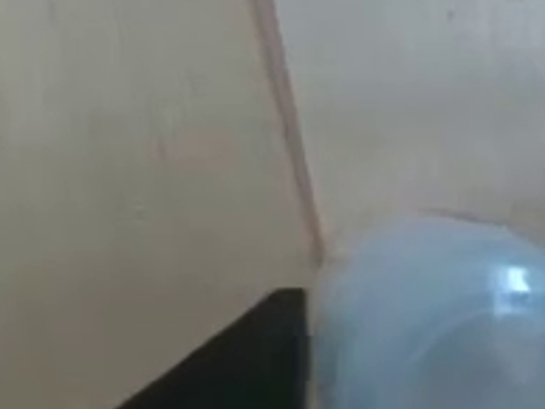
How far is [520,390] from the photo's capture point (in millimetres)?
81

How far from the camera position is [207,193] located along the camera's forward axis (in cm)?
14.5

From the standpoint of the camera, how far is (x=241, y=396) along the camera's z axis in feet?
0.255

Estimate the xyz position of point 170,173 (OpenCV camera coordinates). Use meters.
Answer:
(-0.015, -0.005, 0.145)

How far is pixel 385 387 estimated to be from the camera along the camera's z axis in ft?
0.269

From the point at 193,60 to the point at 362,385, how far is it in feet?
0.249

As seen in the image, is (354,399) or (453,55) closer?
(354,399)

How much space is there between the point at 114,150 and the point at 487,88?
0.059m

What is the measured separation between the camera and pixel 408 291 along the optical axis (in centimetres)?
8.7

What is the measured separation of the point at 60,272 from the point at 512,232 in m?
0.071

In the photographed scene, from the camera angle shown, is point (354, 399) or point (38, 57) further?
point (38, 57)

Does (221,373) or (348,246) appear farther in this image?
(348,246)

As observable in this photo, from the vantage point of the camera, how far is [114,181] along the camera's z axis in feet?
0.476

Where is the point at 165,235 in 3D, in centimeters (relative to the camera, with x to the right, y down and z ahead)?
(-1.6, 0.5, 14.5)

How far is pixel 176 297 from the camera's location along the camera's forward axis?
0.145m

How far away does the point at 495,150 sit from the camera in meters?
0.143

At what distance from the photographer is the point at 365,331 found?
0.087m

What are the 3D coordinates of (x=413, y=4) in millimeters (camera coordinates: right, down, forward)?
(23, -32, 143)

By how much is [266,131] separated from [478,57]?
0.036 m

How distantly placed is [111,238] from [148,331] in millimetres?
15

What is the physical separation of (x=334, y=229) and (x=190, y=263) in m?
0.023
